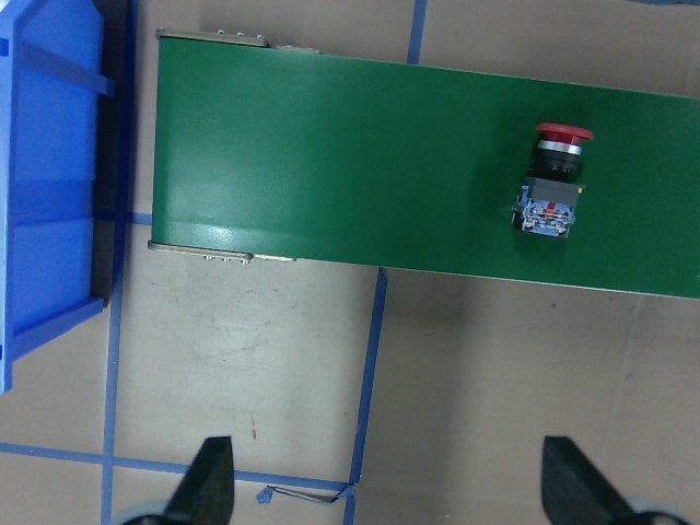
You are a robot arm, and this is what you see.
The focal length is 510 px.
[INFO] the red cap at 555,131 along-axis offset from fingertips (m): 0.218
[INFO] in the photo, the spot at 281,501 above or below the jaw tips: below
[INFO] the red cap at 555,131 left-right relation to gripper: right
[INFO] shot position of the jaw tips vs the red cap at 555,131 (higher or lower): lower
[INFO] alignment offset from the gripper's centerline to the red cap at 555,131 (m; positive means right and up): 0.130, 0.128
